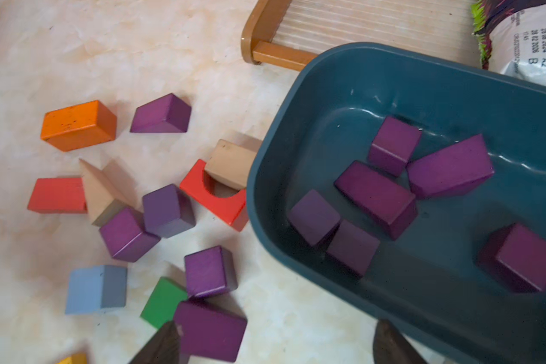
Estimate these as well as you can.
Toward the purple brick at (x=381, y=197), the purple cube at (x=518, y=258) must move in the image in this vertical direction: up.
The plain wood block at (x=232, y=158) sits, compared with the purple cube at (x=518, y=258), to the left in the photo.
The answer for where the purple cube at (x=518, y=258) is vertically in the image relative to the plain wood block at (x=232, y=158) is down.
